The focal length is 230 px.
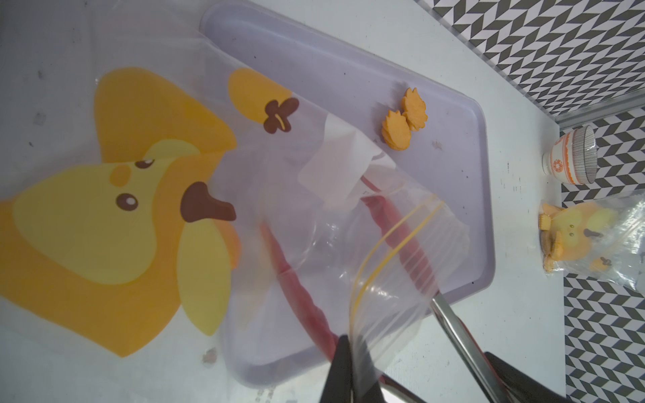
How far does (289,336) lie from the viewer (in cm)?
19.1

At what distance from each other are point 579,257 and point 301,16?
2.166 ft

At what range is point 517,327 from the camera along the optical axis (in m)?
0.429

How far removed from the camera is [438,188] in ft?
1.041

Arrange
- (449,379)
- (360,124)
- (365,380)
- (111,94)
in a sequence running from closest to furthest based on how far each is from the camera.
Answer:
(365,380), (111,94), (360,124), (449,379)

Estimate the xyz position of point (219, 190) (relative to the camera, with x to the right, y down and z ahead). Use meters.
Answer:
(-0.085, -0.014, 0.164)

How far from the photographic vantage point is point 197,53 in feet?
0.534

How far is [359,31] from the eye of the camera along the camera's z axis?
0.253m

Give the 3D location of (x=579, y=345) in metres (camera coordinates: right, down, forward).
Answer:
(0.620, 0.319, 0.568)

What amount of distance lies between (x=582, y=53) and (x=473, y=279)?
443 millimetres

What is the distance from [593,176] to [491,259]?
357 millimetres

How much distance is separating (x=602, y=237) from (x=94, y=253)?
2.452ft

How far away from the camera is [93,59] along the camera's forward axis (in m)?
0.133

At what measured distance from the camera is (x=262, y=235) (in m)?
0.181

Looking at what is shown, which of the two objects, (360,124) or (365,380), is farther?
(360,124)

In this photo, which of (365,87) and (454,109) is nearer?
(365,87)

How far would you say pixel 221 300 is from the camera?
0.165 metres
